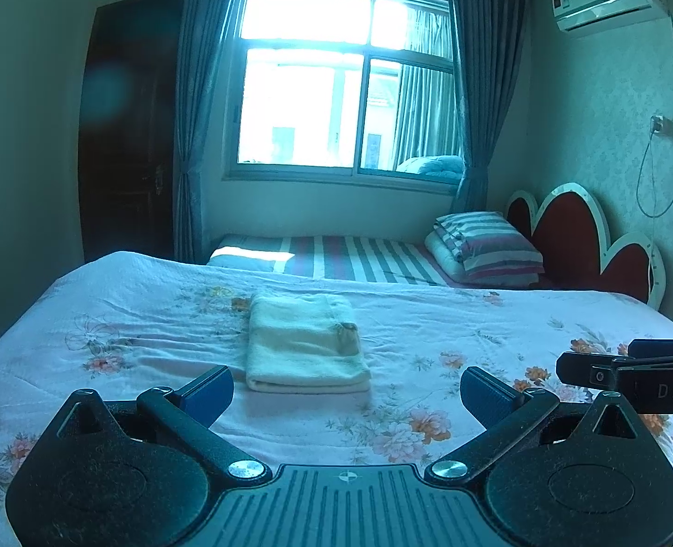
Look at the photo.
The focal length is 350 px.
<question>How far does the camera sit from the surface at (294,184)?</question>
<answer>228.3 cm, roughly.</answer>
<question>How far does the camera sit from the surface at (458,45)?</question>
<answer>190.3 cm, roughly.</answer>
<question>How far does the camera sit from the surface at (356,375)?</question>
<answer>49.8 cm, roughly.</answer>
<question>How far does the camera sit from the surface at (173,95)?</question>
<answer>194.7 cm, roughly.</answer>
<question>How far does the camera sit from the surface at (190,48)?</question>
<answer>172.9 cm, roughly.</answer>
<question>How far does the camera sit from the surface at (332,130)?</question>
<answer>228.7 cm, roughly.</answer>
